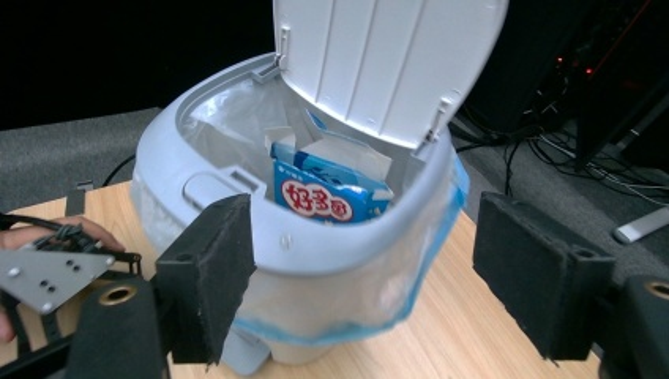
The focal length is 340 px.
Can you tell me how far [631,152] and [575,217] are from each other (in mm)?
647

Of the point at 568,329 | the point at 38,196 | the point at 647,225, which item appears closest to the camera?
the point at 568,329

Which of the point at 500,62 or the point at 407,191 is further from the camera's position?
the point at 500,62

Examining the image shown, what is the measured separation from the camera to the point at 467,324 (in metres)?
0.420

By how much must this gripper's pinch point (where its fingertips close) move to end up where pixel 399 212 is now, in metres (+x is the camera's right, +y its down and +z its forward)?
(0.030, 0.005, 0.088)

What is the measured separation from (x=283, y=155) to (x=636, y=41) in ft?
6.549

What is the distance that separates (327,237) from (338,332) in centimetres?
10.5

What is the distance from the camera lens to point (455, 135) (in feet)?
5.749

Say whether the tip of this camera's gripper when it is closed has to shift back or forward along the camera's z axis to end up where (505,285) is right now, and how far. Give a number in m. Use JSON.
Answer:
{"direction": "back", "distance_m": 0.027}

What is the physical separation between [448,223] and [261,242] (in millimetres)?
160

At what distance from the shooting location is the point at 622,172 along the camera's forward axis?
5.590ft

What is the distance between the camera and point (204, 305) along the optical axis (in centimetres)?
6.7

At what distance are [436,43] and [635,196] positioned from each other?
194.9cm

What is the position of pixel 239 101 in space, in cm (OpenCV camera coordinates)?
(-7.8, -7.4, 28.5)

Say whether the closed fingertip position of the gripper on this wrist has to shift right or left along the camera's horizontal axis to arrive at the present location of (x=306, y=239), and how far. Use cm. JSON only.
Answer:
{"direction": "left", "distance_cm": 2.3}

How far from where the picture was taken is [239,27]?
1.440m

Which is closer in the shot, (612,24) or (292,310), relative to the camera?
(292,310)

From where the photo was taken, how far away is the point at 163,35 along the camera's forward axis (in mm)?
1342

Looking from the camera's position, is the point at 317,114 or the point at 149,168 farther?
the point at 317,114

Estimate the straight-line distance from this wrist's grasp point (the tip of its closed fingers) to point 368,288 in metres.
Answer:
0.110

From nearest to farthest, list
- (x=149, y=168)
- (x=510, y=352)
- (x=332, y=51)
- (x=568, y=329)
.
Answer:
(x=568, y=329)
(x=149, y=168)
(x=332, y=51)
(x=510, y=352)

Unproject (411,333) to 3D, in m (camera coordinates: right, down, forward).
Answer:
(0.092, 0.170, 0.404)

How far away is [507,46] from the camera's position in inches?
59.79

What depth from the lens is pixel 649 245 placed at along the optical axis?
1.419 m

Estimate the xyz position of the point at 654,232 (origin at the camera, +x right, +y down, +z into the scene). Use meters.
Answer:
(1.386, 0.183, 1.468)

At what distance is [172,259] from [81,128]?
1771 millimetres

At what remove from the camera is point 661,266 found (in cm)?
135.8
